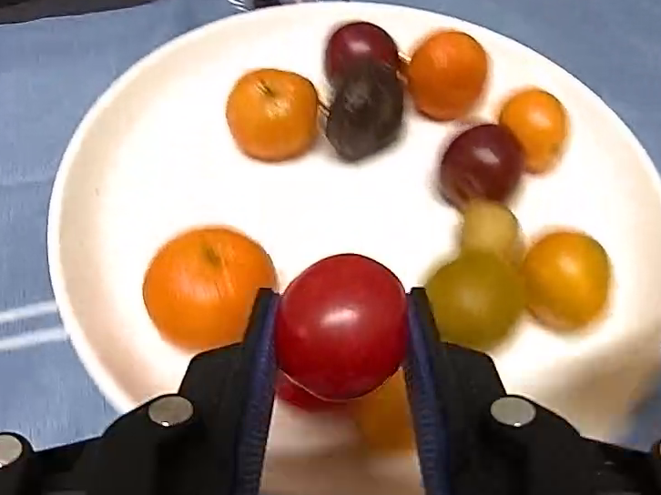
<question>Say which is more distant from the camera: the white plate seen at (152, 166) or the red fruit seen at (344, 315).</question>
<answer>the white plate</answer>
<question>how wide the red fruit seen at (344, 315) is (cm)?</question>
<answer>2.6 cm</answer>
